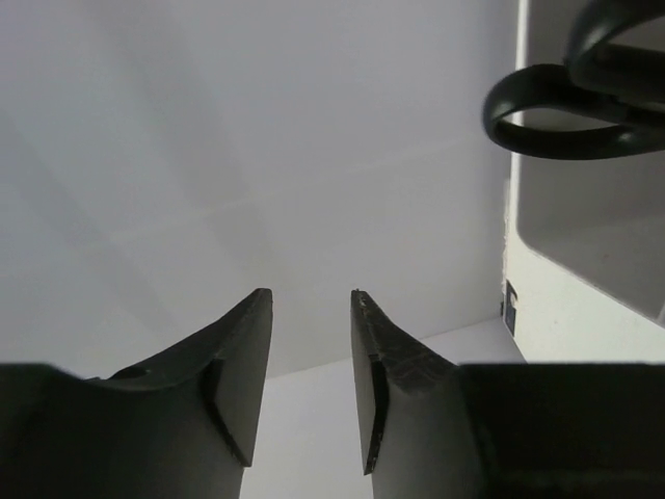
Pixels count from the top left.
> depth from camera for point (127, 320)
Maybe 24 inches.
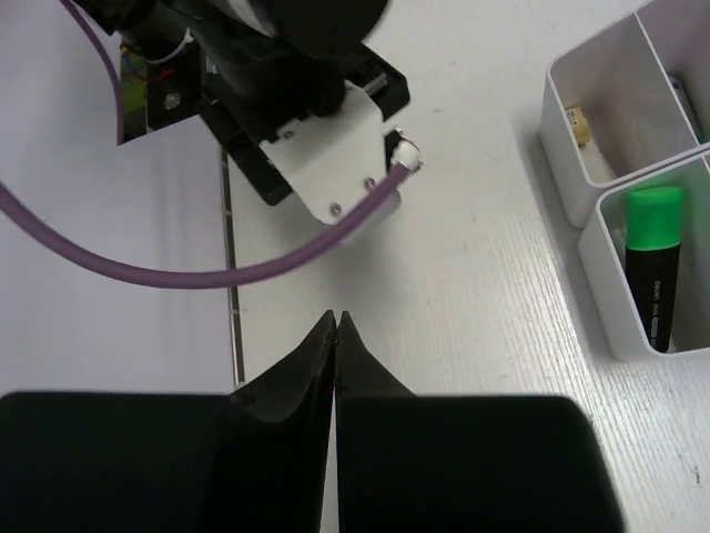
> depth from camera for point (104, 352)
Maybe 16 inches.
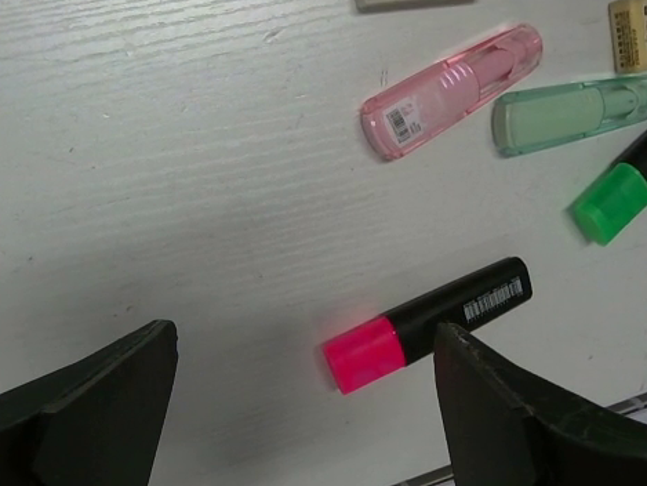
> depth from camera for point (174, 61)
Maybe 8 inches.
